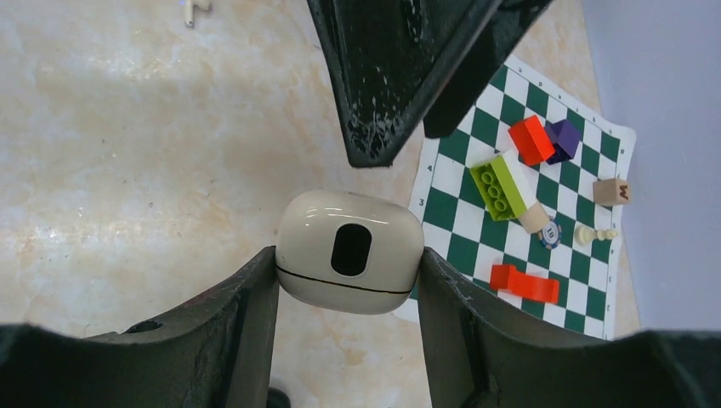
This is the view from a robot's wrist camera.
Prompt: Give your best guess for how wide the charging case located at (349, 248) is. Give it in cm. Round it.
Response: 5 centimetres.

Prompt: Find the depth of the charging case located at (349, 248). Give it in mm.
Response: 125 millimetres.

